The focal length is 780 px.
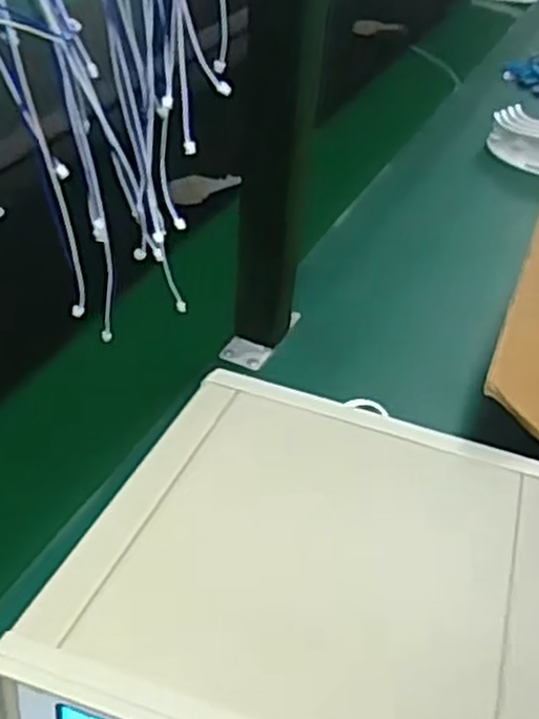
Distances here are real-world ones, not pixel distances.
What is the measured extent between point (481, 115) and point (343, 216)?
0.393 metres

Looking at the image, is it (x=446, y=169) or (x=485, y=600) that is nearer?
(x=485, y=600)

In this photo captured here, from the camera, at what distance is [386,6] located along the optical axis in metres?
1.504

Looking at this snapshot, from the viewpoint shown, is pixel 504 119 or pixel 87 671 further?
pixel 504 119

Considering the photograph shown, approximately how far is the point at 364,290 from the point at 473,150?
40.9 cm

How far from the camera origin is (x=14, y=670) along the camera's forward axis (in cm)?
34.7

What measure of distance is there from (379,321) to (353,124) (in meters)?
0.508

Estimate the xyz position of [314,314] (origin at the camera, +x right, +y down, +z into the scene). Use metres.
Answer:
(0.047, -0.045, 0.809)

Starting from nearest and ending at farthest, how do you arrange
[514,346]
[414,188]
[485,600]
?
[485,600]
[514,346]
[414,188]

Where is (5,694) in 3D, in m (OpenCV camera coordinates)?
(-0.124, 0.158, 0.362)

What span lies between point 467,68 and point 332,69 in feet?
0.824

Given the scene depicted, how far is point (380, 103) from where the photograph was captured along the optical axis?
1241mm

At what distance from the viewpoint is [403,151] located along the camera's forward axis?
3.605ft

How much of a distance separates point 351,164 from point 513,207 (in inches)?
10.63

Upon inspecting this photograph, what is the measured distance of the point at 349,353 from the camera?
2.541 feet

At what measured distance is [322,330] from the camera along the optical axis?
0.796 metres

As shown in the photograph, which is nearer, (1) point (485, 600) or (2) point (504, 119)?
(1) point (485, 600)

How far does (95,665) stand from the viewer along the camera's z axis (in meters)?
0.353

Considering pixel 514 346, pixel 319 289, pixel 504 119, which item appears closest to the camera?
pixel 514 346

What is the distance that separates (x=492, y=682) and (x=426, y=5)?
142.7 centimetres

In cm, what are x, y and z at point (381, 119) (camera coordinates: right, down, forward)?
(16.8, -35.5, 119.3)

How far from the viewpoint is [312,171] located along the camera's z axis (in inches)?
41.50

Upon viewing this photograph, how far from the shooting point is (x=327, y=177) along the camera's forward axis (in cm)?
103.8
